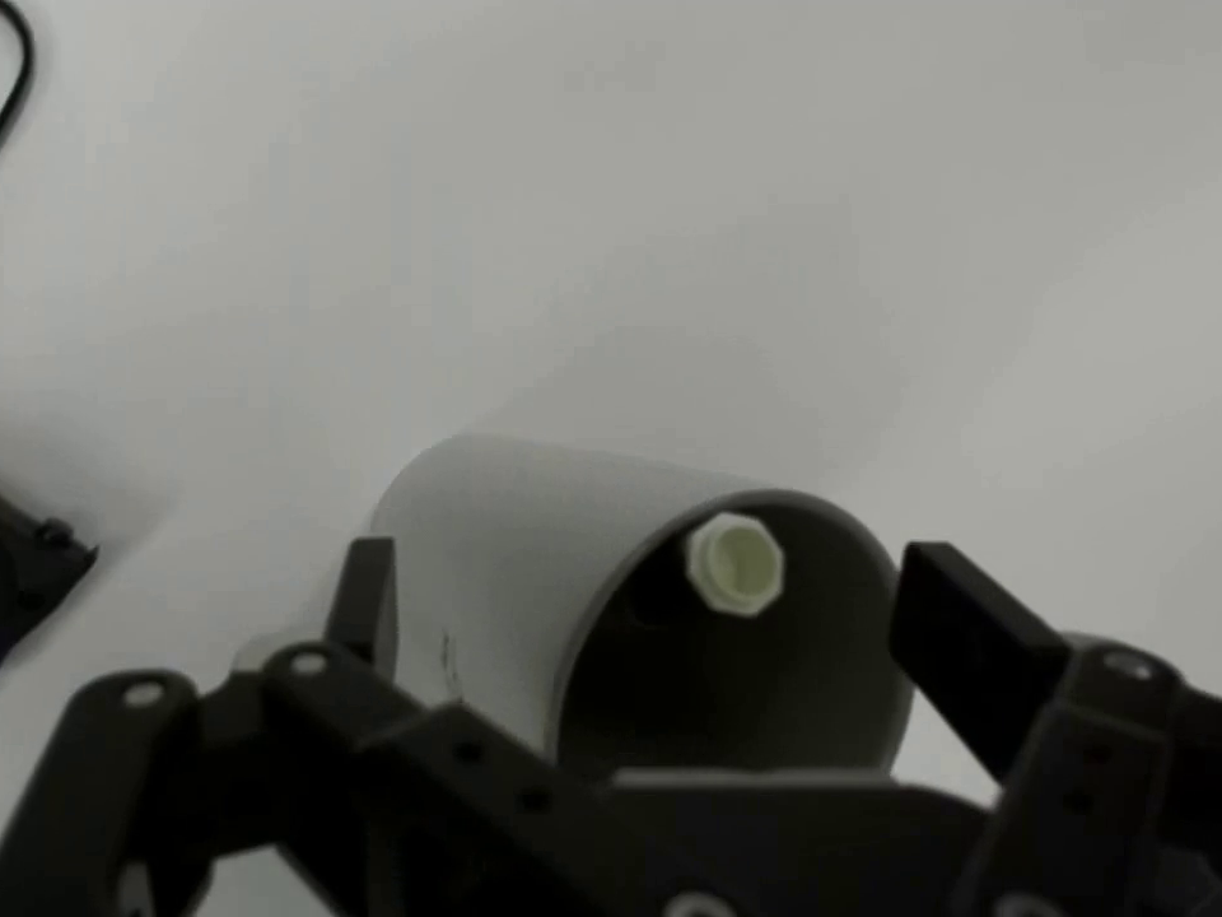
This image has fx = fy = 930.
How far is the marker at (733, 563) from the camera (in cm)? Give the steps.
True span ≈ 1.6 cm
Opposite edges: (703, 523), (767, 608)
Span in the image = √((767 - 703)² + (608 - 523)²) = 106 px
Depth = focal length × true span / span in the image = 930 × 1.6 / 106 = 14.0 cm
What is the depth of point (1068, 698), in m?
0.104
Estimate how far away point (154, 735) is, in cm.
10.1
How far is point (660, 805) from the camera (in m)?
0.092
